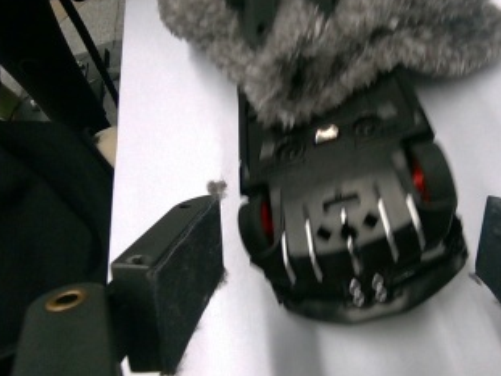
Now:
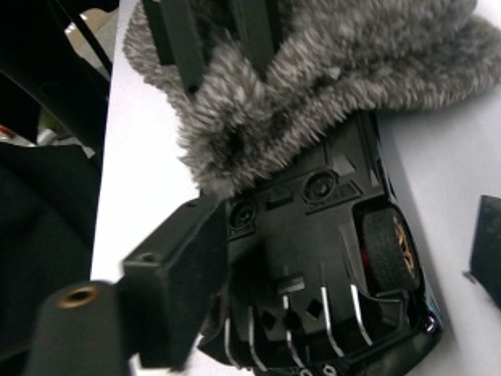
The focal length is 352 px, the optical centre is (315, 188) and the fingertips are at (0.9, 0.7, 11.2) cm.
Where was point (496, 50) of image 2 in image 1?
out of view
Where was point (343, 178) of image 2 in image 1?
[386, 119]
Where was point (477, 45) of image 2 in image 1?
[489, 23]
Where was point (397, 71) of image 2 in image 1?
[433, 37]
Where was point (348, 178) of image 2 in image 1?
[392, 120]
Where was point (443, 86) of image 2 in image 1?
[464, 55]
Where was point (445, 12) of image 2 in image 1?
out of view
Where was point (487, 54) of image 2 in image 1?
[498, 29]
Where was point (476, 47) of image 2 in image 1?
[487, 25]
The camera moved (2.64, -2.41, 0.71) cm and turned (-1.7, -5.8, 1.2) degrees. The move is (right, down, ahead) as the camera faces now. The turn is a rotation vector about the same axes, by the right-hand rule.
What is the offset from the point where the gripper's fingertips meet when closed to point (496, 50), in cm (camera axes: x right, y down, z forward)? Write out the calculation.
Same point in image 1: out of view, so can't triangulate
Depth by eye ≈ 12.8 cm
Right of the camera = (x - centre x) · depth / focal length = (496 - 315) · 12.8 / 352 = 6.6 cm
Down from the camera = (y - centre y) · depth / focal length = (50 - 188) · 12.8 / 352 = -5.0 cm
Offset = (right, down, depth) - fingertips = (6.6, -5.0, 12.8) - (0.9, 0.7, 11.2) = (5.7, -5.7, 1.6) cm
Would the fingertips close on that exact spot? no
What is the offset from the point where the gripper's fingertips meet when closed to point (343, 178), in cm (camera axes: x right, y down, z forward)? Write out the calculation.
Same point in image 1: (386, 119)
Lens distortion: small
Without the rotation = (386, 119) rotated by (1.7, 5.8, -1.2) degrees = (423, 104)
Parallax in x = 423 - 343 = 80 px
Pixels from centre = 423 - 315 = 108 px
Depth = (focal length · move right - pixels from centre · move ahead) / parallax = (352 · 2.64 - 108 · 0.71) / 80 = (929.28 - 76.68) / 80 = 852.6 / 80 = 10.7 cm
Right of the camera = (x - centre x) · depth / focal length = (343 - 315) · 10.7 / 352 = 0.9 cm
Down from the camera = (y - centre y) · depth / focal length = (178 - 188) · 10.7 / 352 = -0.3 cm
Offset = (right, down, depth) - fingertips = (0.9, -0.3, 10.7) - (0.9, 0.7, 11.2) = (0.0, -1.0, -0.5) cm
Would the fingertips close on that exact spot? maybe
